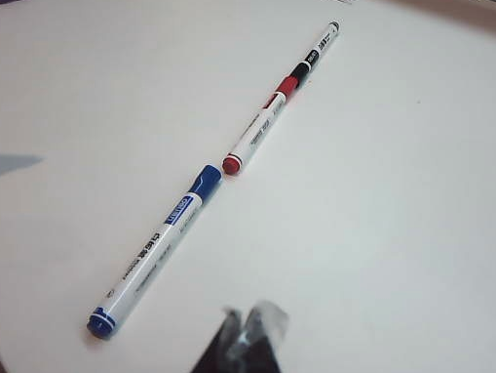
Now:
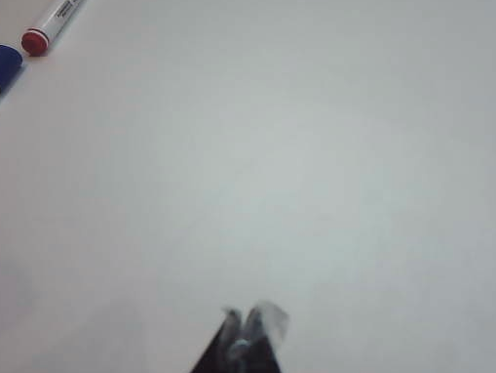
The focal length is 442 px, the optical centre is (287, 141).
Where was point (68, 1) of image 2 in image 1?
[260, 130]
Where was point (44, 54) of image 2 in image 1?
[237, 173]
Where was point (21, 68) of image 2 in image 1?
[218, 184]
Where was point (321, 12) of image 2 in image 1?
[468, 187]
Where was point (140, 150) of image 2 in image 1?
[300, 293]
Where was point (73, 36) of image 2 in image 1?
[258, 161]
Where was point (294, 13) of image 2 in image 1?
[443, 182]
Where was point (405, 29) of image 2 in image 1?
out of view
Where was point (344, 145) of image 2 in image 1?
[473, 343]
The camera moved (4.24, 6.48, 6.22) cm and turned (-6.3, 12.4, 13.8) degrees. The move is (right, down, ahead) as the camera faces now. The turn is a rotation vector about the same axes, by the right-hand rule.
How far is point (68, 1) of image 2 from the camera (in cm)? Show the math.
Match in image 1: (260, 130)
Lens distortion: small
Without the rotation = (260, 130) rotated by (6.3, -12.4, -13.8) degrees = (153, 99)
Disparity in y = 99 - 1 = 98 px
Pixels from centre = 99 - 141 = -42 px
Depth = (focal length * move down - pixels from centre * move ahead) / disparity = (442 * 6.48 - (-42) * 6.22) / 98 = (2864.16 - (-261.24)) / 98 = 3125.4 / 98 = 31.9 cm
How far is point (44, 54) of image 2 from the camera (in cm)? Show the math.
Match in image 1: (237, 173)
Lens distortion: small
Without the rotation = (237, 173) rotated by (6.3, -12.4, -13.8) degrees = (141, 148)
Disparity in x = 141 - 44 = 97 px
Pixels from centre = 141 - 287 = -146 px
Depth = (focal length * move right - pixels from centre * move ahead) / disparity = (442 * 4.24 - (-146) * 6.22) / 97 = (1874.08 - (-908.12)) / 97 = 2782.2 / 97 = 28.7 cm
